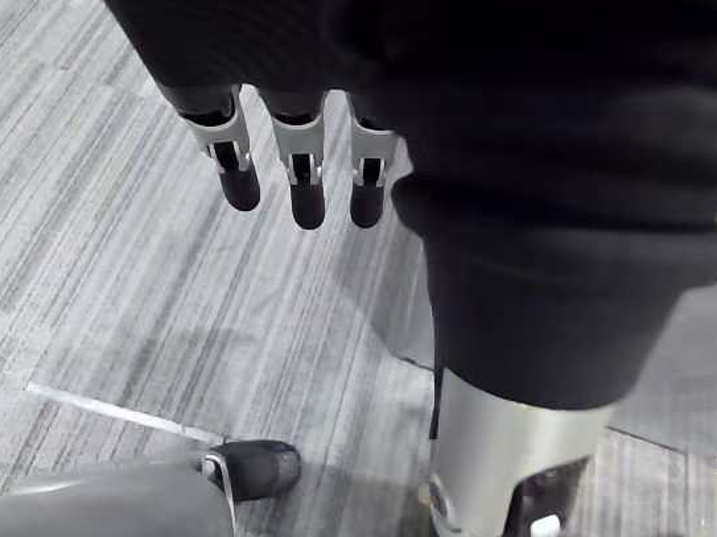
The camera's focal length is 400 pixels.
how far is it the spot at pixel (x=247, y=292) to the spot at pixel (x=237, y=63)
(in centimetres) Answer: 52.6 centimetres
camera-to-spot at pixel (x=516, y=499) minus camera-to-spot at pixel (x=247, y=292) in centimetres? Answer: -50.5 centimetres
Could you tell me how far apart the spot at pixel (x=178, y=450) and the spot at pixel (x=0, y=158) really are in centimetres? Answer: 50.7 centimetres
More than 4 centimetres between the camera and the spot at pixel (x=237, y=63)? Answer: Yes
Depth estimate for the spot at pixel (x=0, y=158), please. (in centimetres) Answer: 62.9 centimetres
